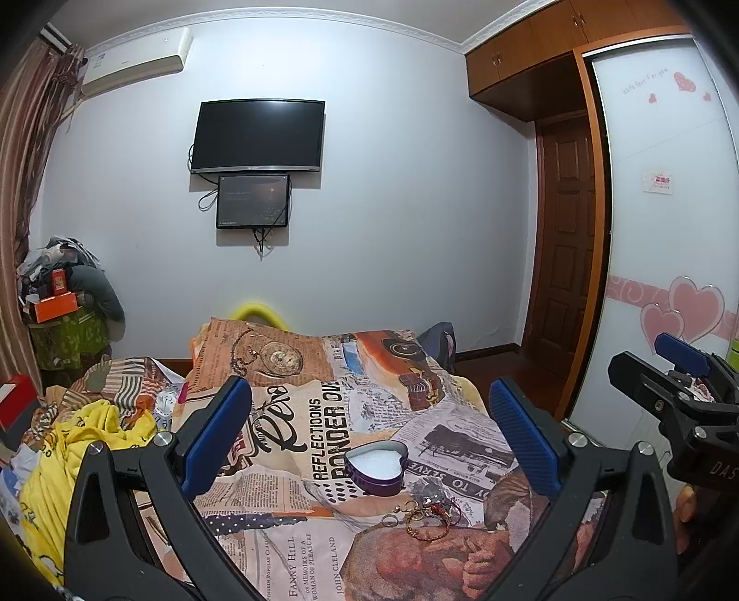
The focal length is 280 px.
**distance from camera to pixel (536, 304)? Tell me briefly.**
The range from the camera to pixel (536, 304) is 2.031 meters.

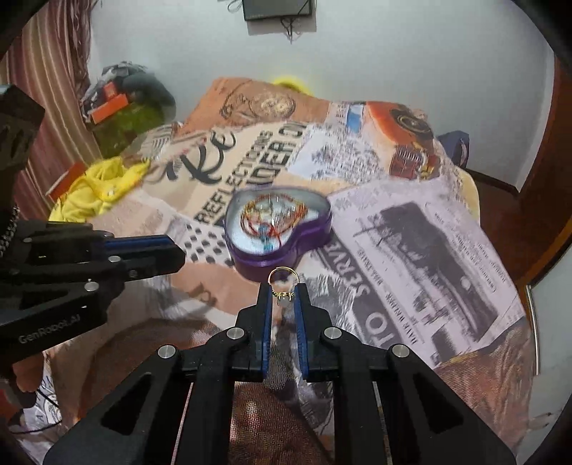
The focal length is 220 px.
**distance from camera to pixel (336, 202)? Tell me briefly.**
The range from the camera to pixel (336, 202) is 0.245 meters.

